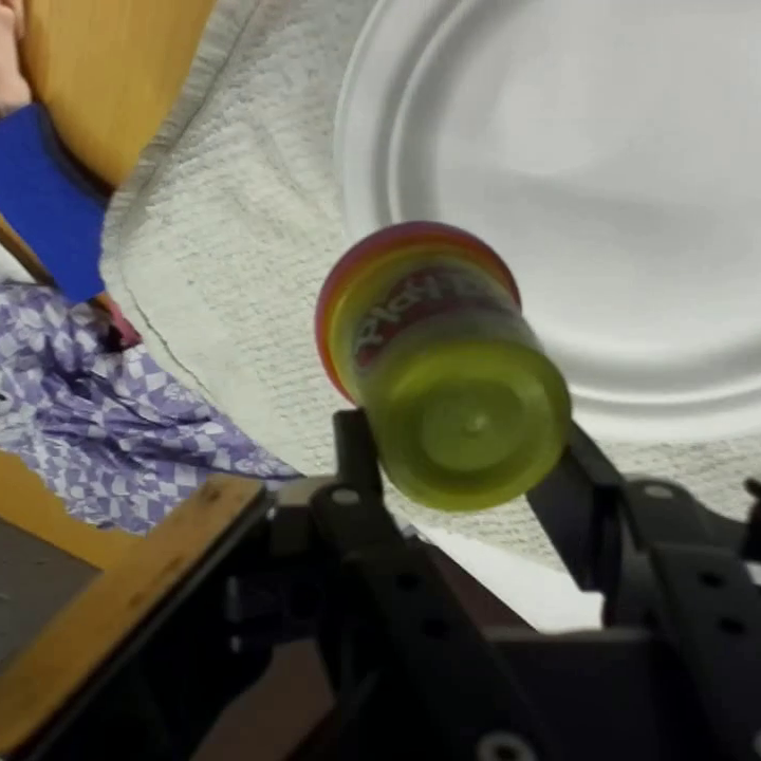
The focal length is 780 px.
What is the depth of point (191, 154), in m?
0.253
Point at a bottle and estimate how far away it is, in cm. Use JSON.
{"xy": [444, 364], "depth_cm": 13.5}
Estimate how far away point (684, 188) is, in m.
0.213
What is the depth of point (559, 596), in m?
0.309
